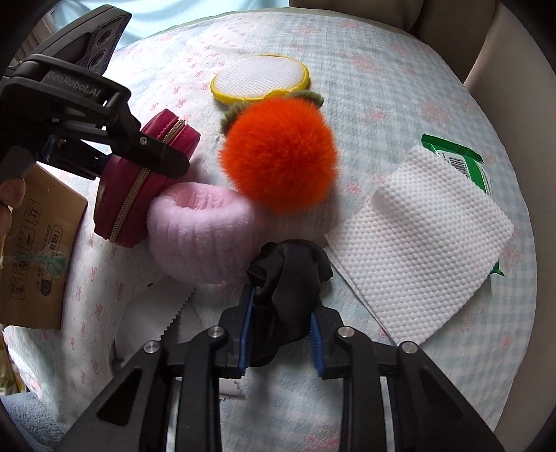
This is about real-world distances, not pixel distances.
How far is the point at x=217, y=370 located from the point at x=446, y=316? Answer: 0.130 m
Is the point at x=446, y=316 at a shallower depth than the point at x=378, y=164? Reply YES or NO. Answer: YES
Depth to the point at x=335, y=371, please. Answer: 0.065 m
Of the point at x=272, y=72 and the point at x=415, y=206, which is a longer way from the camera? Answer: the point at x=272, y=72
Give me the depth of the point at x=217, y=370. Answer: 0.063 m
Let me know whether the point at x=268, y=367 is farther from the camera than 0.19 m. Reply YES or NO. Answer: NO
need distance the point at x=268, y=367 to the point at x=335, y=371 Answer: 0.067 m
